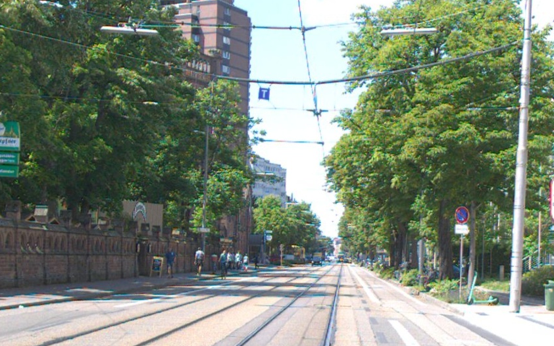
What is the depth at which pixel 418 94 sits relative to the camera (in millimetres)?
42912

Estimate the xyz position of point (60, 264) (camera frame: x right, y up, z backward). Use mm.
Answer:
(-8640, -3485, -42653)

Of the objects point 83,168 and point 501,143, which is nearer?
point 501,143

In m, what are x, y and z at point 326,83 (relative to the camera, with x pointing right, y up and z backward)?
(1.49, 2.50, -31.72)

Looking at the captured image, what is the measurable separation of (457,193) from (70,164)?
18.6 m

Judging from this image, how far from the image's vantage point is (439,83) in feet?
131

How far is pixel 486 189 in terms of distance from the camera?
39.9 m

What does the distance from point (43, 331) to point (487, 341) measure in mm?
8830

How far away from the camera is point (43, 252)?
1592 inches

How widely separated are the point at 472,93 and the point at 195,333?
22.1 meters

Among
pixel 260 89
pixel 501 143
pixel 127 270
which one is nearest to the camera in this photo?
pixel 260 89

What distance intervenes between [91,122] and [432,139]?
71.0ft

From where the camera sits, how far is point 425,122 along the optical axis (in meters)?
38.7

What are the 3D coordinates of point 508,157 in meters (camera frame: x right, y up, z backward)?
(8.35, 0.54, -38.07)

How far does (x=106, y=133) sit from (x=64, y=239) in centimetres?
1662

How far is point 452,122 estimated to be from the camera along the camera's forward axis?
38.4 m

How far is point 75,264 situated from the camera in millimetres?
44945

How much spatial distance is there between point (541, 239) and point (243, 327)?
44.0 m

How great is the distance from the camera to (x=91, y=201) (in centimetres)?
5746

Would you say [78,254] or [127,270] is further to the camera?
[127,270]

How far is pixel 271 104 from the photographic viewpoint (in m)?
31.8

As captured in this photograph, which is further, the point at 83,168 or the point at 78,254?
the point at 83,168

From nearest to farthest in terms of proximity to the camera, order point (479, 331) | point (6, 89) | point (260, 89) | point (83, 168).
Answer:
point (479, 331) < point (260, 89) < point (6, 89) < point (83, 168)
